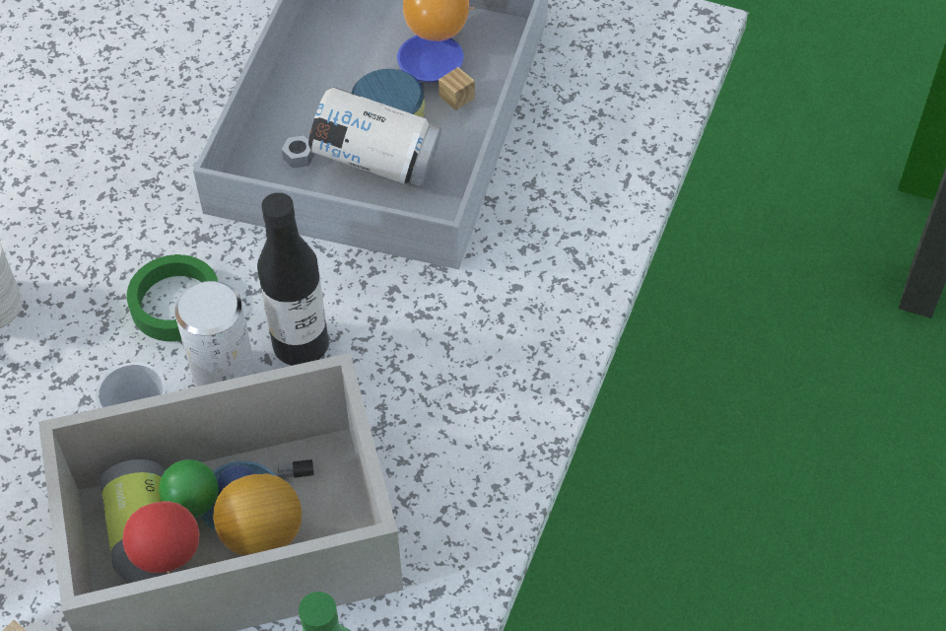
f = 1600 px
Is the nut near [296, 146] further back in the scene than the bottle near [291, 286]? Yes
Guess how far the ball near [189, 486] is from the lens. 1.50m
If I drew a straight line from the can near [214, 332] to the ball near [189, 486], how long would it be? 0.16m
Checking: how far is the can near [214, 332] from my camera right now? 1.56m
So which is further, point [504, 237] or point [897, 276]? Point [897, 276]
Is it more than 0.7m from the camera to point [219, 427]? Yes
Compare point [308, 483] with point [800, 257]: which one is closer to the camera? Point [308, 483]
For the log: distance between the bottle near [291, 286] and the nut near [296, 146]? 0.32m
